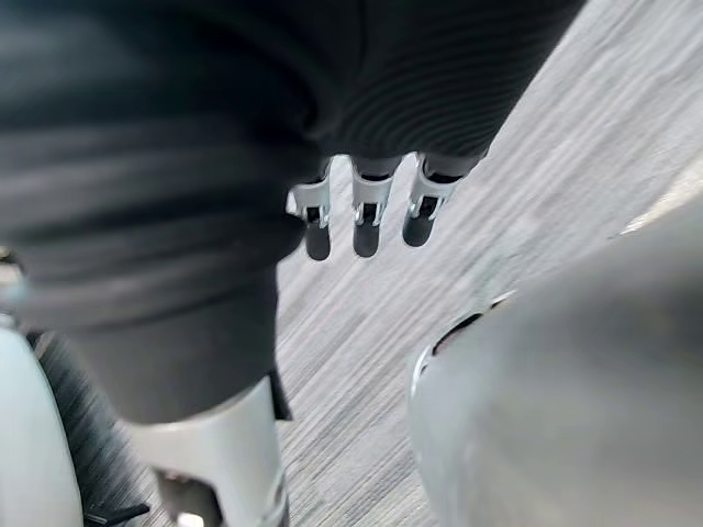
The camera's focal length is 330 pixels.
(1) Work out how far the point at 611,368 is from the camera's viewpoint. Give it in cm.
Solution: 13.2 cm or so.
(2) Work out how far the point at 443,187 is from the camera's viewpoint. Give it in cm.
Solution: 12.8 cm or so.
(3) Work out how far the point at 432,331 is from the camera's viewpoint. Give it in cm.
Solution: 58.5 cm or so.
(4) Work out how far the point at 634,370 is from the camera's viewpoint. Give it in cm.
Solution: 12.6 cm or so.
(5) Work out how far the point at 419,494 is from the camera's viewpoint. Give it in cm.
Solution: 56.4 cm or so.
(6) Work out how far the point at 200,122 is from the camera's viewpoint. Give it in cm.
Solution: 4.1 cm or so.
